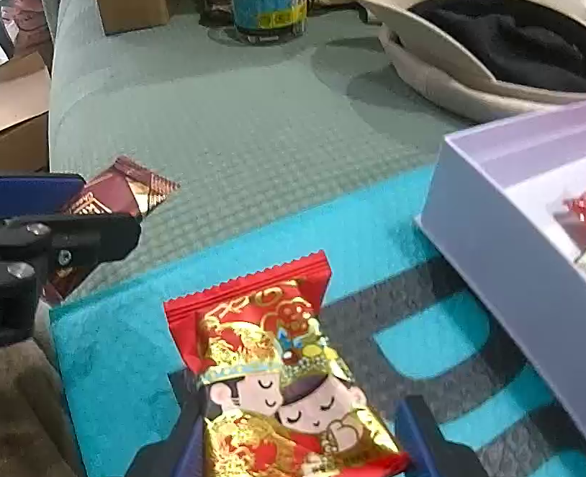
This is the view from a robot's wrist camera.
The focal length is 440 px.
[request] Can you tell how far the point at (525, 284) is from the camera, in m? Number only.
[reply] 0.174
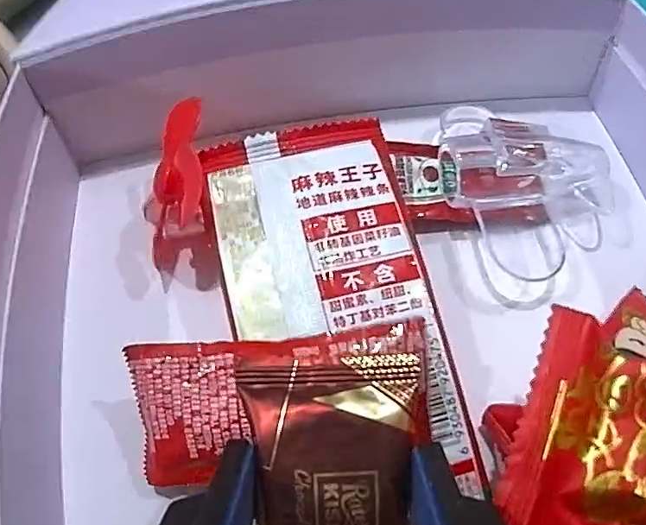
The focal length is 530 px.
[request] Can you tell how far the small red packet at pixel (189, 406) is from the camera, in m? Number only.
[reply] 0.122
